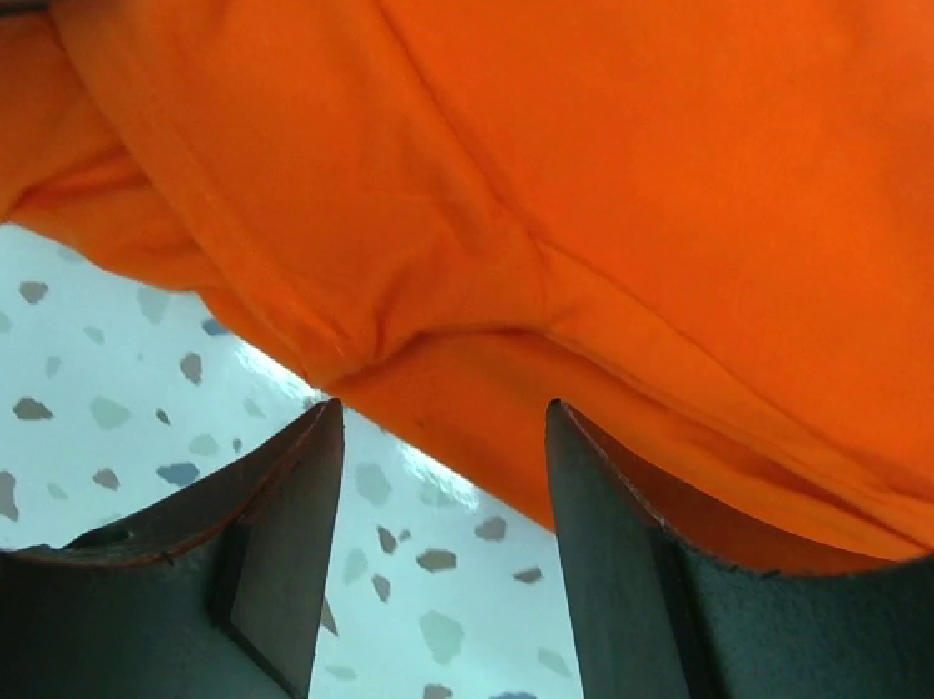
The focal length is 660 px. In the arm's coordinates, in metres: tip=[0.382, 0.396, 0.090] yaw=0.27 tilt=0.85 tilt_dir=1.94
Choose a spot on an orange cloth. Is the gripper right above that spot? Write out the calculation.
Orange cloth: pixel (636, 175)
Where the gripper would land: (468, 386)
Error right in the image ~ 0.054 m
Error up in the image ~ 0.067 m
Image right, in the arm's axes = (cos(yaw), sin(yaw)) = (cos(0.27), sin(0.27)) = (0.964, 0.267)
Image up, in the arm's axes = (-sin(yaw), cos(yaw)) = (-0.267, 0.964)
Move = error right * image right + error up * image up = 0.054 * (0.964, 0.267) + 0.067 * (-0.267, 0.964) = (0.034, 0.079) m
Target = tip + move = (0.382, 0.396) + (0.034, 0.079) = (0.416, 0.475) m
Length of the move = sqrt(0.034**2 + 0.079**2) = 0.086 m
Lined up (within 0.02 m)? 0.086 >= 0.02, so no
